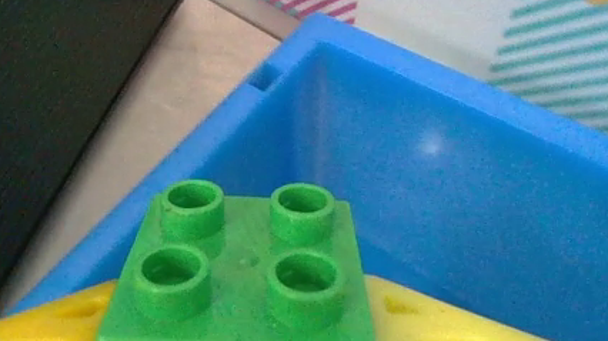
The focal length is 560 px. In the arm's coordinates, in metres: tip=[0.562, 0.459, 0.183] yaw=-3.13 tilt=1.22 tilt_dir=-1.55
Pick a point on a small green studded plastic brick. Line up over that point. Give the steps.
Small green studded plastic brick: pixel (237, 331)
Spot straight below the gripper: (237, 308)
Gap right in the image ≈ 0.001 m
Gap up in the image ≈ -0.013 m
Image right, in the arm's axes = (cos(yaw), sin(yaw)) = (cos(-3.13), sin(-3.13)) = (-1.000, -0.012)
Image up, in the arm's axes = (-sin(yaw), cos(yaw)) = (0.012, -1.000)
Move = gap right × image right + gap up × image up = 0.001 × (-1.000, -0.012) + (-0.013) × (0.012, -1.000) = (-0.001, 0.013) m
Goal = tip + move = (0.562, 0.459) + (-0.001, 0.013) = (0.561, 0.472) m
Distance to move = √((-0.001)² + 0.013²) = 0.013 m
Lined up to begin with (within 0.02 m)? 0.013 < 0.02, so yes
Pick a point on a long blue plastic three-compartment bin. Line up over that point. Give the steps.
Long blue plastic three-compartment bin: pixel (500, 209)
Spot straight below the gripper: (237, 308)
Gap right in the image ≈ 0.084 m
Gap up in the image ≈ 0.061 m
Image right, in the arm's axes = (cos(yaw), sin(yaw)) = (cos(-3.13), sin(-3.13)) = (-1.000, -0.012)
Image up, in the arm's axes = (-sin(yaw), cos(yaw)) = (0.012, -1.000)
Move = gap right × image right + gap up × image up = 0.084 × (-1.000, -0.012) + 0.061 × (0.012, -1.000) = (-0.083, -0.062) m
Goal = tip + move = (0.562, 0.459) + (-0.083, -0.062) = (0.479, 0.397) m
Distance to move = √((-0.083)² + (-0.062)²) = 0.104 m
Lined up to begin with (within 0.02 m)? 0.104 ≥ 0.02, so no
